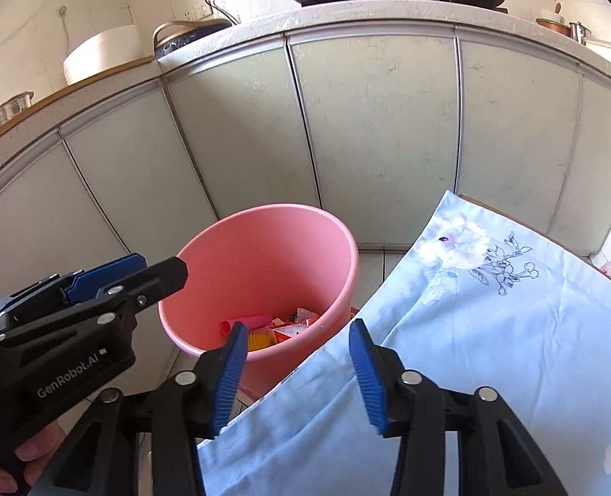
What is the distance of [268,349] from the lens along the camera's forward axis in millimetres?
195

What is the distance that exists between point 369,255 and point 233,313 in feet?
1.986

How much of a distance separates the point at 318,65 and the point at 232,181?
443mm

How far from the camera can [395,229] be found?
80.1 cm

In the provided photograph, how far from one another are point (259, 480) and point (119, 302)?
0.148 m

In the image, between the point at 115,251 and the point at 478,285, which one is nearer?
the point at 478,285

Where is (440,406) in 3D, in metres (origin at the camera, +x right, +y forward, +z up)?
(0.040, 0.061, -0.045)

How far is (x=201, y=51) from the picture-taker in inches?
20.18

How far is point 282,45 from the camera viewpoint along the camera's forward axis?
49.7cm

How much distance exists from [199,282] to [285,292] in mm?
149

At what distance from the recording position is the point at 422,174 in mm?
654

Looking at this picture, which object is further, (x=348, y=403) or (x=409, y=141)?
(x=409, y=141)

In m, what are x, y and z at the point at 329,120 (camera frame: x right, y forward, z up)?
(0.061, 0.614, 0.318)

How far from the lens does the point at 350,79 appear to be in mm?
531

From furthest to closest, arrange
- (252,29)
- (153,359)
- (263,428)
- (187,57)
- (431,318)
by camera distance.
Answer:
(153,359) → (187,57) → (252,29) → (431,318) → (263,428)

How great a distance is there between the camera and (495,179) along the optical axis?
0.596 metres

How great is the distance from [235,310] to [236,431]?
25.1 centimetres

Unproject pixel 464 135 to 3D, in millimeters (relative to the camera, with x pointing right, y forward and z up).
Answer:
(398, 549, 284)

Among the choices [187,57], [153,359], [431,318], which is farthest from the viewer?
[153,359]

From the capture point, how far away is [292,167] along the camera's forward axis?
2.399ft

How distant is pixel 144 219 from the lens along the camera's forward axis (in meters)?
0.592

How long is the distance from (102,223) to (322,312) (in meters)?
0.500

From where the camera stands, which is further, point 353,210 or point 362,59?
point 353,210
